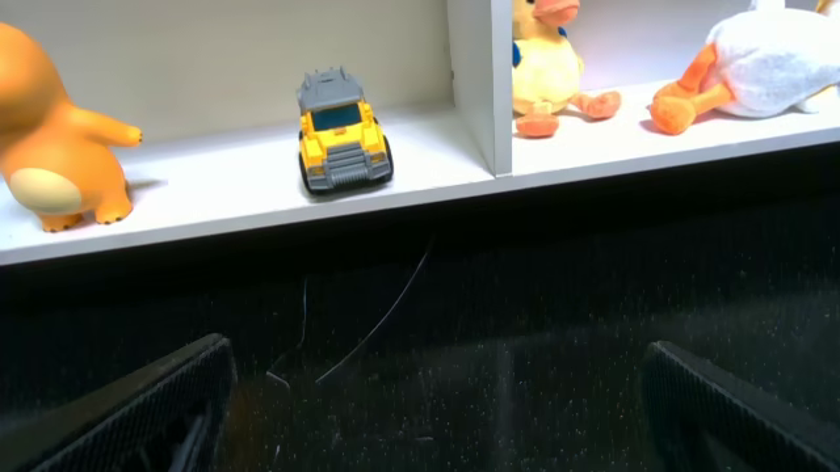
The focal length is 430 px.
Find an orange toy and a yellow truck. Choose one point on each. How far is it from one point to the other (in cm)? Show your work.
Orange toy: pixel (59, 165), depth ≈ 27.8 cm
Yellow truck: pixel (345, 148), depth ≈ 28.5 cm
Difference in the image plane ≈ 18.9 cm
Depth difference = 28.5 − 27.8 = 0.7 cm
Total distance = √(difference in the image plane² + depth difference²) = √(18.9² + 0.7²) = 18.9 cm
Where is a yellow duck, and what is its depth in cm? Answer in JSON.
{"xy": [546, 59], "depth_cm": 33.8}
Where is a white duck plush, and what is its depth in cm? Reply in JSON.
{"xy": [763, 71], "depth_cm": 29.1}
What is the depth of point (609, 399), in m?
0.258
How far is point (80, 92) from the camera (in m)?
0.418
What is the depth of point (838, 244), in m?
0.353
